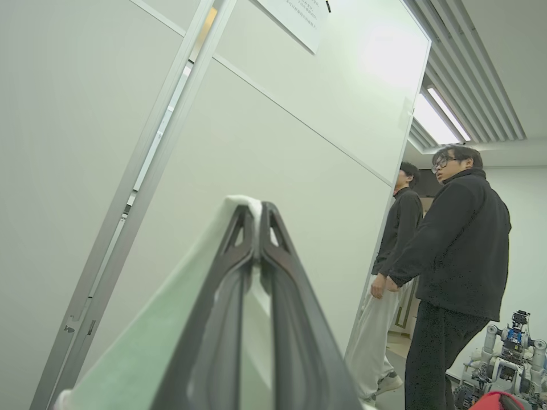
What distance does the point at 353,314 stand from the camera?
1.19 m

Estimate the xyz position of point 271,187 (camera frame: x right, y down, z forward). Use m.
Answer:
(-0.007, -0.058, 0.889)

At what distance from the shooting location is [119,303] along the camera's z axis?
0.64 m

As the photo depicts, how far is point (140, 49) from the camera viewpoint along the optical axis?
2.007ft

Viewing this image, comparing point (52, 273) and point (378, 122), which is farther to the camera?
point (378, 122)

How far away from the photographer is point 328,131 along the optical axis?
1.01 metres

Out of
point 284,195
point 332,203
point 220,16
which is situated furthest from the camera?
point 332,203

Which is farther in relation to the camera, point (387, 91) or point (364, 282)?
point (364, 282)

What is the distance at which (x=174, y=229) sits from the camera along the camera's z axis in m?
0.71

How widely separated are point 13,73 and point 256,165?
0.60 m

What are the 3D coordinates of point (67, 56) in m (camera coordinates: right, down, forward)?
(-0.432, -0.314, 0.524)

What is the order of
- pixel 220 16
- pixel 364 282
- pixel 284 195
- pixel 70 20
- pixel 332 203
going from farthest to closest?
1. pixel 364 282
2. pixel 332 203
3. pixel 284 195
4. pixel 220 16
5. pixel 70 20

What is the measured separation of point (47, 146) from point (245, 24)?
1.862 feet

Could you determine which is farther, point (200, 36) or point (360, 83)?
point (360, 83)

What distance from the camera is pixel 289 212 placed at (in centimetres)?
94.6

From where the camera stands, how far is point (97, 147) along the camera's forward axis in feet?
1.90

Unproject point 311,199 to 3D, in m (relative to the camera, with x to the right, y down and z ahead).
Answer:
(0.135, -0.020, 1.003)

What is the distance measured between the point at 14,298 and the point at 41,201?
0.21 meters

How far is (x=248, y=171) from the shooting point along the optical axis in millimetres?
833

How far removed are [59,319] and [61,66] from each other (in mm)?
549

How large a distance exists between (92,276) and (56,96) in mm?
401

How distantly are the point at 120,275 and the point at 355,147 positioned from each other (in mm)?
914

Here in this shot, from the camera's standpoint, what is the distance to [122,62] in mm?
592
